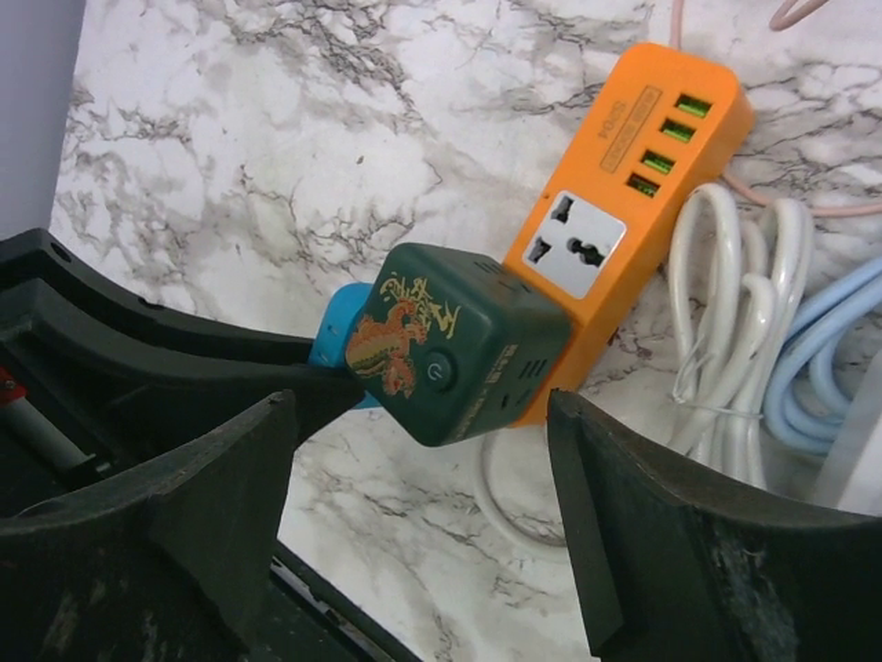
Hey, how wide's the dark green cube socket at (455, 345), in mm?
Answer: 72
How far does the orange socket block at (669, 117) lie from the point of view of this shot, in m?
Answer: 0.191
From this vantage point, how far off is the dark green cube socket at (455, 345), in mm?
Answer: 174
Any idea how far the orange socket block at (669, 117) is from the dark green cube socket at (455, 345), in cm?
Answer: 11.3
